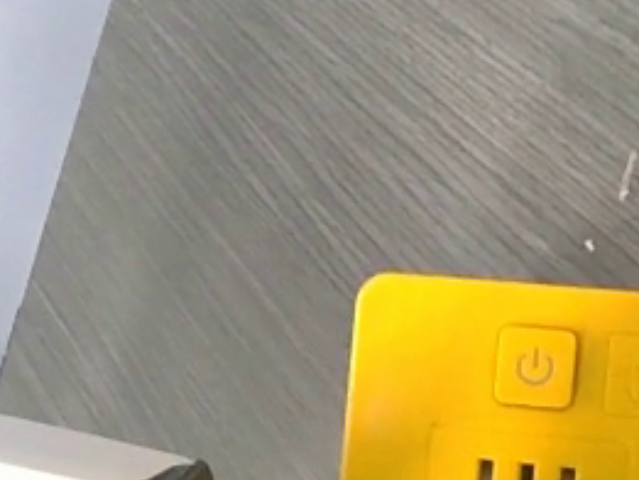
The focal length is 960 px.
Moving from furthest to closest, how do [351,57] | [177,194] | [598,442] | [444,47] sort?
[177,194], [351,57], [444,47], [598,442]

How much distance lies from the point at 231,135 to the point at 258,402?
8.8 centimetres

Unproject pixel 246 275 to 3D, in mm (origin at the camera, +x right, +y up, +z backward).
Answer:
(-23, -12, -319)

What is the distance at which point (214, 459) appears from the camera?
1.080 feet

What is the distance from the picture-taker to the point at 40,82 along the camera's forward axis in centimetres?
48.7

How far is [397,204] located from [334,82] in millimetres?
46

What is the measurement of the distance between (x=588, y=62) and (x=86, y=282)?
25.0 cm

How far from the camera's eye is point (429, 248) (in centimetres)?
25.3

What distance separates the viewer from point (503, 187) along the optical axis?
23.4cm

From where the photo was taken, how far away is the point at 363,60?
27.8cm

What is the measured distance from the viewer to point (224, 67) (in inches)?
13.14

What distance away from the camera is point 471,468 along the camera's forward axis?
14.3 centimetres

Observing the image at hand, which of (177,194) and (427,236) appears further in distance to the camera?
(177,194)

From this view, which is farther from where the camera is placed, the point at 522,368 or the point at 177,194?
the point at 177,194

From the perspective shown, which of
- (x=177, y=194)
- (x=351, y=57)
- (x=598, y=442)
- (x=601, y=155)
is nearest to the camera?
(x=598, y=442)

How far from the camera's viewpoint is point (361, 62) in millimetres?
279

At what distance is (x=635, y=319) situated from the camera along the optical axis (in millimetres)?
138

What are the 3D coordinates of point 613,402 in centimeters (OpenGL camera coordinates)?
(4.4, -2.4, -13.7)

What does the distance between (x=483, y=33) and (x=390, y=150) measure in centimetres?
4.2

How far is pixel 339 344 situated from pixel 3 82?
26.8cm

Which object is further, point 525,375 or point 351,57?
point 351,57

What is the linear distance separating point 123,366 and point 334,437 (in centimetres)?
12.8

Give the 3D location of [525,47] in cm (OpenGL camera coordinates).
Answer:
(4.9, 4.6, -23.2)
